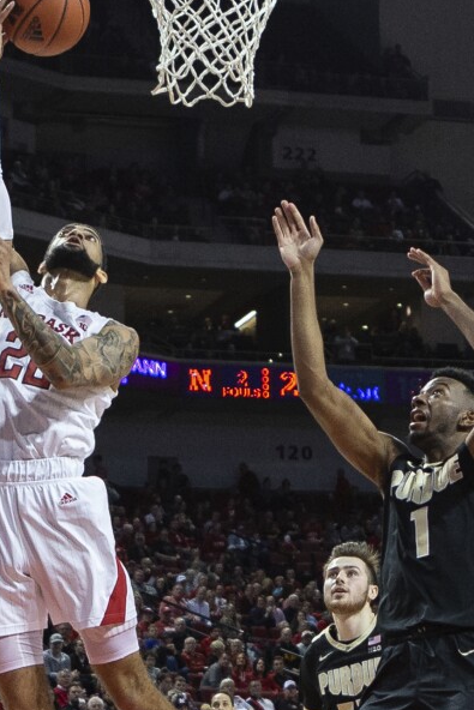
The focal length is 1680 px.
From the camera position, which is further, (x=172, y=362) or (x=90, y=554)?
(x=172, y=362)

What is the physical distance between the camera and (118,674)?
5.86 m

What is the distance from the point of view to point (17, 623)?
578 centimetres

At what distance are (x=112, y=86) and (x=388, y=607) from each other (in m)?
30.8

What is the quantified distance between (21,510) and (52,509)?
0.11 m

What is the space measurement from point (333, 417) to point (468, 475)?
507 mm

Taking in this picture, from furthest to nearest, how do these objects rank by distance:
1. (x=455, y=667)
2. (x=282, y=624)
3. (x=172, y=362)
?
(x=172, y=362), (x=282, y=624), (x=455, y=667)

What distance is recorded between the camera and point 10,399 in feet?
19.2

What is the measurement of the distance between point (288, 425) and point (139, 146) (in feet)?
23.4

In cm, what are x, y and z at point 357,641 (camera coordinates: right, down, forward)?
(55, 131, 760)

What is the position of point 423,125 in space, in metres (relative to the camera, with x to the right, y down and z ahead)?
(4.32, -5.30, 39.42)

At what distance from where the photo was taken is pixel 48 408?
587 centimetres

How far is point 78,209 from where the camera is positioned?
3407cm

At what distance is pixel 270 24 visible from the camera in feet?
125

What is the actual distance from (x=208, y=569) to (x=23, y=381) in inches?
905

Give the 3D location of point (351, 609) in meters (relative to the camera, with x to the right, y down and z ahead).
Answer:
(0.52, 1.17, 7.63)

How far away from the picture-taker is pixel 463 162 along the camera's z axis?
39.3 metres

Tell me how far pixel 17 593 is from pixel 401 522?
1360mm

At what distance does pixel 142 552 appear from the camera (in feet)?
89.7

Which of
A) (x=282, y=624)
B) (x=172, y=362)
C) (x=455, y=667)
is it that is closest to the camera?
(x=455, y=667)

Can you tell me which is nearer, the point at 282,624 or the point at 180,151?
the point at 282,624

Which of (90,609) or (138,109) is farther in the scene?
(138,109)

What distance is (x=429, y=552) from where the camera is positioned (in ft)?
18.3
